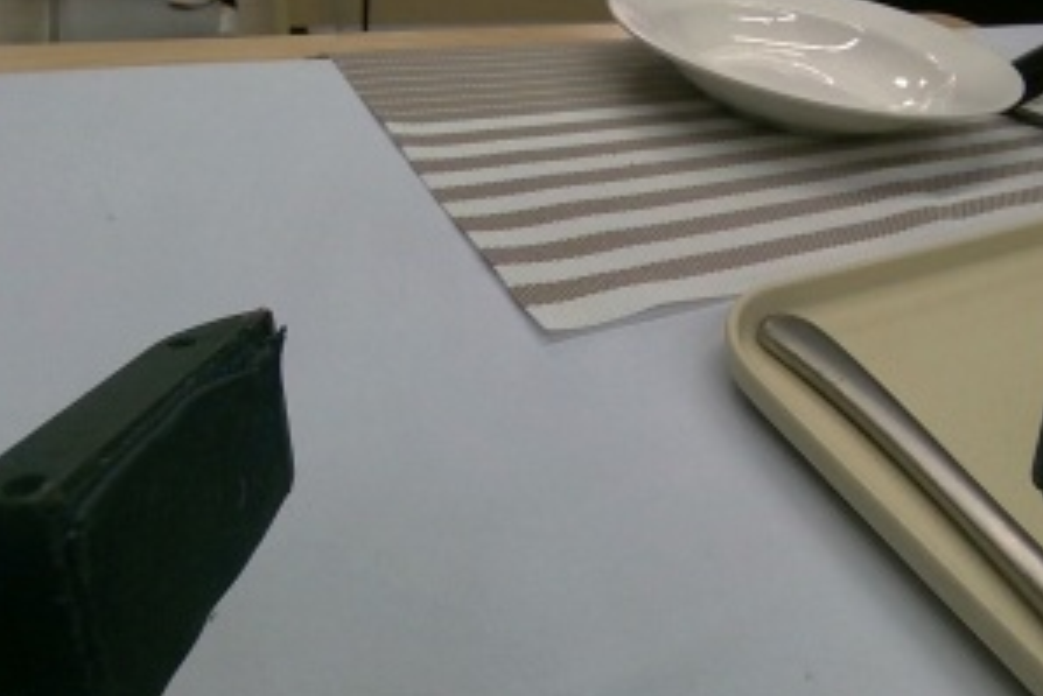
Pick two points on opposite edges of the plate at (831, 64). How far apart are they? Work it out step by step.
Actual span: about 18.7 cm
Edge pixels: (622, 22), (1017, 101)
Apparent span = sqrt((1017 - 622)^2 + (101 - 22)^2) = 403 px
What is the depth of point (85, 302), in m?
0.209
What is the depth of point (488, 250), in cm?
25.4
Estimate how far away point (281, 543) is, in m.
0.157
